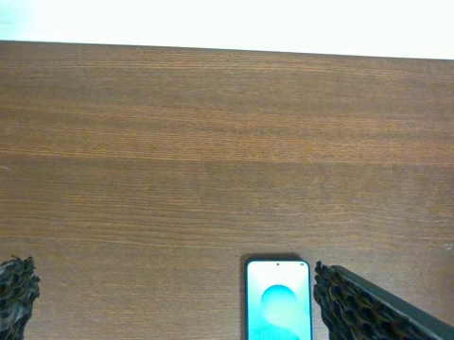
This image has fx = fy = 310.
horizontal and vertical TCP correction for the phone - 11.2cm right, 21.5cm down
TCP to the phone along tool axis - 18.1cm
